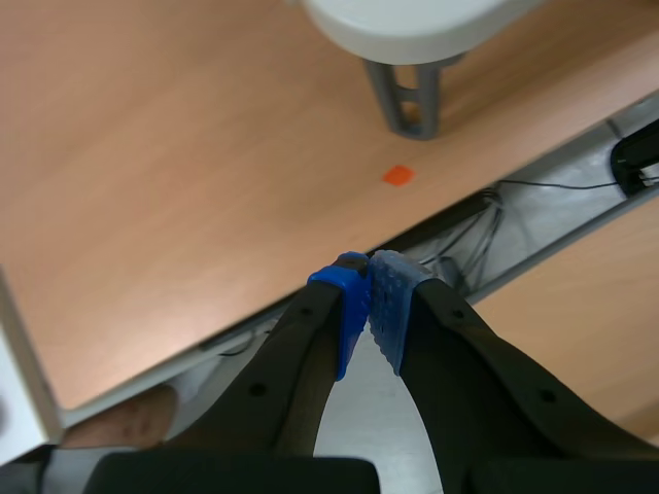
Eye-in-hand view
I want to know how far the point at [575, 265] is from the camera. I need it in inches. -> 13.2 in from the camera.
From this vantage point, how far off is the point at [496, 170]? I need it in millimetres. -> 365 mm or so.
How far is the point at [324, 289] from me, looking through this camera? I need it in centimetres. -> Roughly 10.4 cm from the viewpoint.
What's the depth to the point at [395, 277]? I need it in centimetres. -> Roughly 11.3 cm.
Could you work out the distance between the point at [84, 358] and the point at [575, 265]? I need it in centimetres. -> Approximately 52.7 cm.
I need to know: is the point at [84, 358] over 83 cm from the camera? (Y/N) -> N
